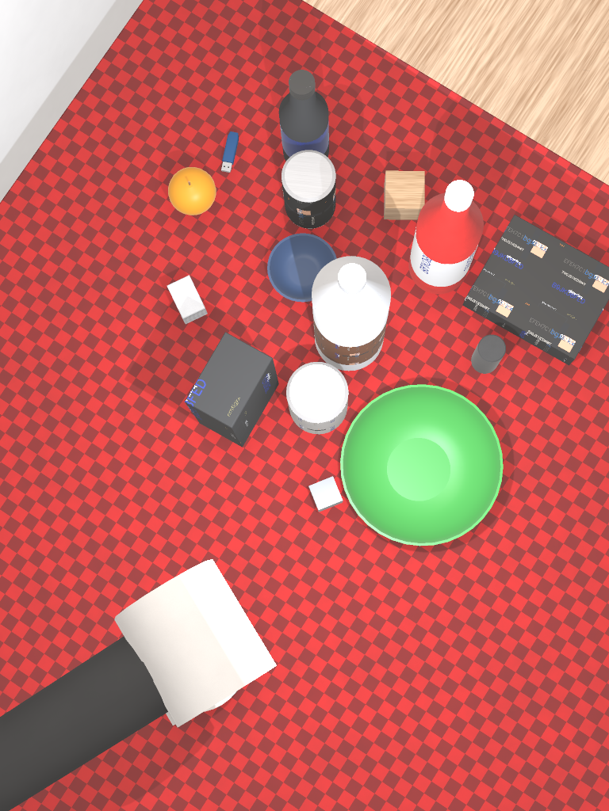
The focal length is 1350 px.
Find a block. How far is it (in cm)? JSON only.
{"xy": [404, 195], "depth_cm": 170.0}
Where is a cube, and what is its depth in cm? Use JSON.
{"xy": [325, 493], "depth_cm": 166.2}
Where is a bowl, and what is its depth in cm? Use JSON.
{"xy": [298, 264], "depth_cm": 173.6}
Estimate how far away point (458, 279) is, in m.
1.677
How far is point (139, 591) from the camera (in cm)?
168.1
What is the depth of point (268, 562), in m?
1.682
